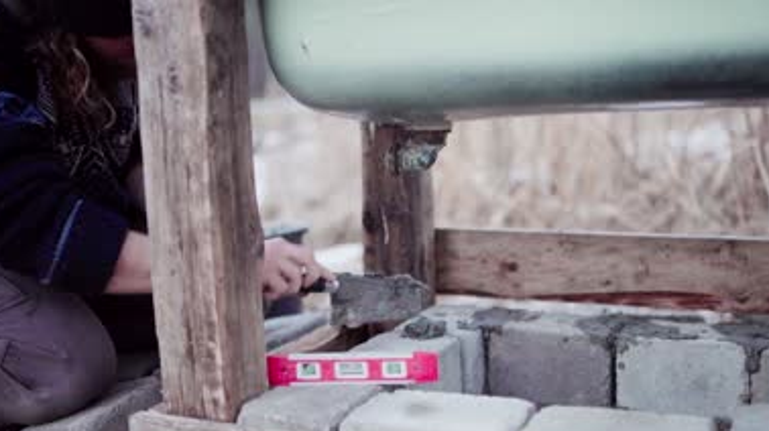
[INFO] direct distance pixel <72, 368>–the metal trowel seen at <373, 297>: 0.42 m
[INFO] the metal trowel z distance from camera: 1.60 m
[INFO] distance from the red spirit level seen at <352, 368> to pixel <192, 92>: 0.40 m
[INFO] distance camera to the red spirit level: 1.47 m
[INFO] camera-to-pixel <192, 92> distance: 1.33 m
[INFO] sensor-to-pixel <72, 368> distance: 1.56 m
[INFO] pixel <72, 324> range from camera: 1.58 m
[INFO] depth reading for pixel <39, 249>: 1.39 m
